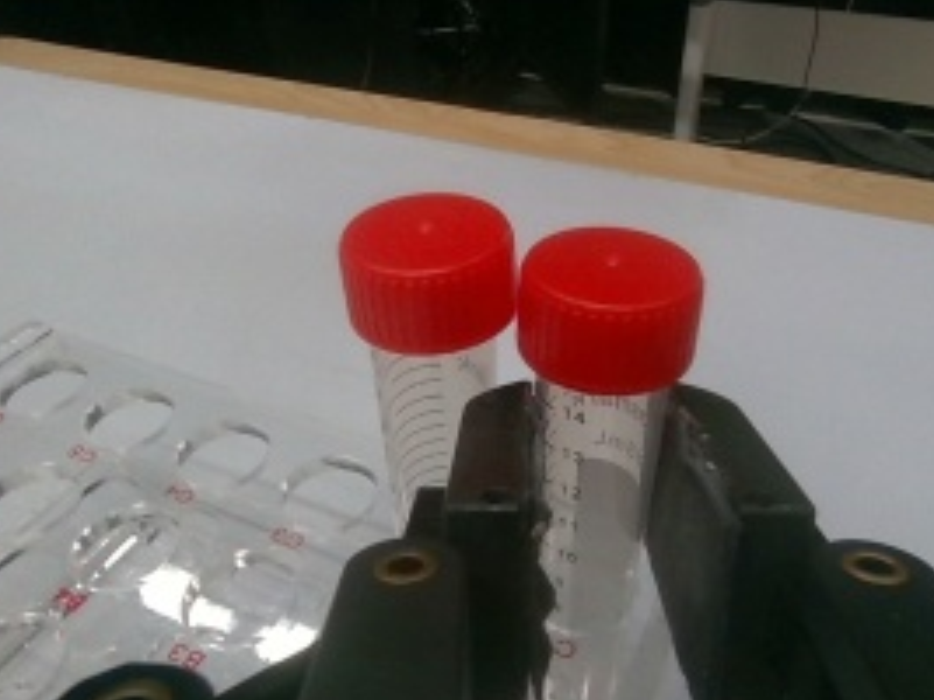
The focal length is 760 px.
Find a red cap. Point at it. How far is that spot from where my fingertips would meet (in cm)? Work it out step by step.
Where the fingertips would meet: pixel (580, 452), depth: about 11.2 cm
Red cap: pixel (425, 243), depth: about 7.2 cm
Forward = object depth - fingertip depth = 7.2 - 11.2 = -4.0 cm
Right of the fingertips: about -1.8 cm
Down from the fingertips: about -2.2 cm
Total distance = sqrt(forward^2 + right^2 + down^2) = sqrt((-4.0)^2 + (-1.8)^2 + (-2.2)^2) = 4.9 cm
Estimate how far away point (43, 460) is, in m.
0.142
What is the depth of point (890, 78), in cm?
146.3
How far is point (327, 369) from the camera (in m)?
0.273
